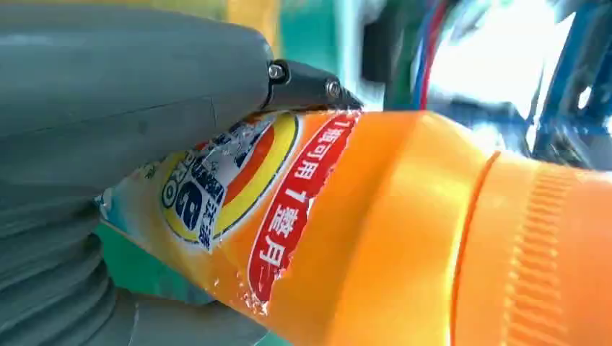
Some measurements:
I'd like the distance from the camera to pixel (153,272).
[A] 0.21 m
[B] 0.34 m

[B] 0.34 m

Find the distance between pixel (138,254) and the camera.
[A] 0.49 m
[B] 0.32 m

[B] 0.32 m

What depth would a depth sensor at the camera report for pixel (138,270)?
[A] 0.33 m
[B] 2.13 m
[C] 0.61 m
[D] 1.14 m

[A] 0.33 m

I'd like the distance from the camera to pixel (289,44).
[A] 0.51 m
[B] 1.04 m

[A] 0.51 m

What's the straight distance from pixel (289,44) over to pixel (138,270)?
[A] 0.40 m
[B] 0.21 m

[A] 0.40 m

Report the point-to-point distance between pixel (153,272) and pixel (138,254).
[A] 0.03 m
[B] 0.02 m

[A] 0.03 m

